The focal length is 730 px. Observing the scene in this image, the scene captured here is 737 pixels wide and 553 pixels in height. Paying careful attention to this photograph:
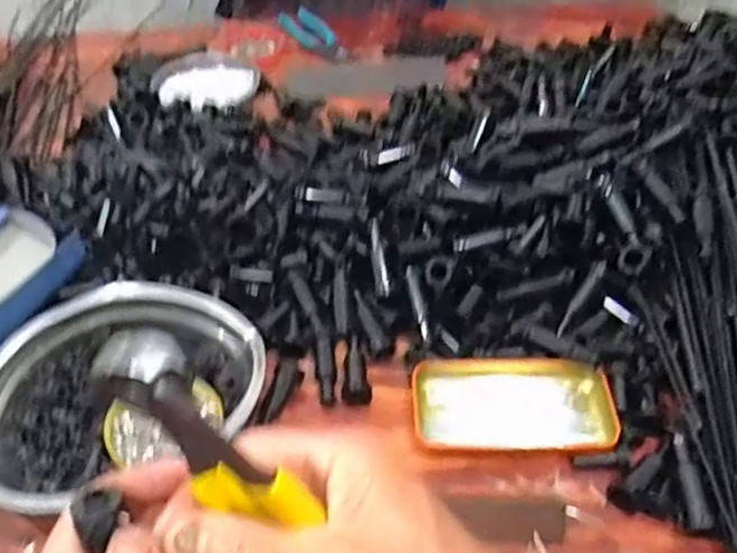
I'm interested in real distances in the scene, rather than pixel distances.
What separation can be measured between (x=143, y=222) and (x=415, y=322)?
25.6cm

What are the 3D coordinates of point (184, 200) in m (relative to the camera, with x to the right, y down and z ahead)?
(-0.169, -0.069, 0.663)

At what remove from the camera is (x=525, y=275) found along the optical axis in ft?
2.09

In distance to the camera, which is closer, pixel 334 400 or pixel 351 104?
pixel 334 400

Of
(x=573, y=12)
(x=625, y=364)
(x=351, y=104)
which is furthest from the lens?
(x=573, y=12)

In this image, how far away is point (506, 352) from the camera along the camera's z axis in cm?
60.0

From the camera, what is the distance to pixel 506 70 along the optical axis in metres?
0.93

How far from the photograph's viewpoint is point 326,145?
796 mm

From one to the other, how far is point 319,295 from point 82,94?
0.55m

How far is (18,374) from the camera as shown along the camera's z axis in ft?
1.79

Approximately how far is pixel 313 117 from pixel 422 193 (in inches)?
10.82

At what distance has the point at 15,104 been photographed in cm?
95.5

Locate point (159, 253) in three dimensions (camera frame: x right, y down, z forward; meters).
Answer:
(-0.188, -0.021, 0.643)

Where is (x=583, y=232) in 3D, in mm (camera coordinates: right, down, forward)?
(182, -36, 648)

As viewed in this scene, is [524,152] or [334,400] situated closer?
[334,400]

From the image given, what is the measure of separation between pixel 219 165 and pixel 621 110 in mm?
394

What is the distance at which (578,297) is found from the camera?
2.058ft

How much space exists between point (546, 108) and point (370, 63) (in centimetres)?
27.1

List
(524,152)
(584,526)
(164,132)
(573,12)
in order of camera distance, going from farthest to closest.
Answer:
(573,12)
(164,132)
(524,152)
(584,526)

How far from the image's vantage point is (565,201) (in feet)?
2.17

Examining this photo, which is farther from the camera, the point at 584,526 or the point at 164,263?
the point at 164,263

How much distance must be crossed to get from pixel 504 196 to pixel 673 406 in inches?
8.70

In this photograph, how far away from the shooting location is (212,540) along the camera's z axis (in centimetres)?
23.6
